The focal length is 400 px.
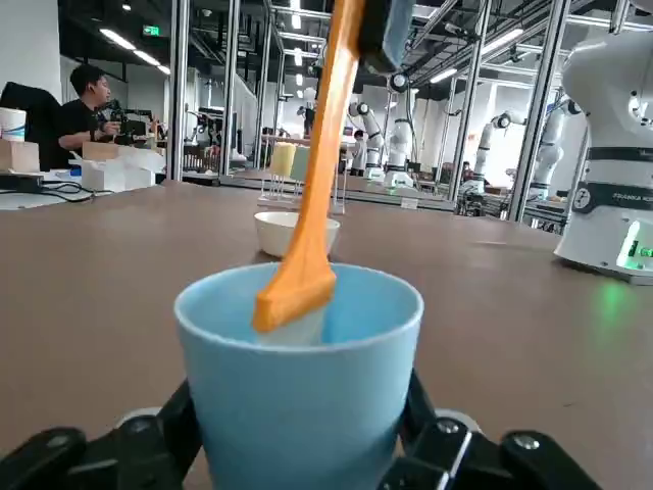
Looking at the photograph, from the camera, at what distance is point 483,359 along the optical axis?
0.976 feet

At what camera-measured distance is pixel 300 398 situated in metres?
0.10

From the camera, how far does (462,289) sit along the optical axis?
47.7cm

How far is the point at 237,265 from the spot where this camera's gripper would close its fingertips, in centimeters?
32.2

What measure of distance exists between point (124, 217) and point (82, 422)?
537 millimetres

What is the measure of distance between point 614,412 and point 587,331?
6.32 inches

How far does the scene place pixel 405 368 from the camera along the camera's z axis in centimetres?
11.0

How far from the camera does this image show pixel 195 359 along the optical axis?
3.97 inches

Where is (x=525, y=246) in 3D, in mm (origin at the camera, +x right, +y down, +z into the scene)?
(428, -9, 853)

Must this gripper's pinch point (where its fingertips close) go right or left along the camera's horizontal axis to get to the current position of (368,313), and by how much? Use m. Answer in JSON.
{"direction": "right", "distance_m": 0.023}

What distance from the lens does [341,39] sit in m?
0.12

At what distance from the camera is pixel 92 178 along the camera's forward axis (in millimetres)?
998

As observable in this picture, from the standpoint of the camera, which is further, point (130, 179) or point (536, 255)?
point (130, 179)

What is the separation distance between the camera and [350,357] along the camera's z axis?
3.69 inches

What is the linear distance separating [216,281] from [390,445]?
7.5 cm

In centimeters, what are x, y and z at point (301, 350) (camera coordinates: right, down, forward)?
(-0.6, 2.3, 9.1)

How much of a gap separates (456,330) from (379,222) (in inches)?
24.73

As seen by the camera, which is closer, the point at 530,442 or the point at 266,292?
the point at 530,442

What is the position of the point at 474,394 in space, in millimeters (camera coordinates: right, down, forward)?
(92, 90, 247)

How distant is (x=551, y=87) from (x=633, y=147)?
2.624 ft

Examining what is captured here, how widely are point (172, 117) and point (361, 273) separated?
1.29 meters

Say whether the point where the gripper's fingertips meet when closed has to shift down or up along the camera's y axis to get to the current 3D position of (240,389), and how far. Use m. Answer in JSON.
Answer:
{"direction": "up", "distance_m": 0.017}

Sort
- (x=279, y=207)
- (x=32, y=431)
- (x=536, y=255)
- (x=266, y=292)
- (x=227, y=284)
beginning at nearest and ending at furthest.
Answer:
1. (x=266, y=292)
2. (x=227, y=284)
3. (x=32, y=431)
4. (x=536, y=255)
5. (x=279, y=207)

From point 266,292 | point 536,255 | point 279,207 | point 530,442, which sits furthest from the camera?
point 279,207

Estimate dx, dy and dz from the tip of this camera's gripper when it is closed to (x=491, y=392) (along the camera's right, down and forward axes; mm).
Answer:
(113, 40, 96)

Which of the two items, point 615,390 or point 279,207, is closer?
point 615,390

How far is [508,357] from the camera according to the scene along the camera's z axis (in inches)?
12.00
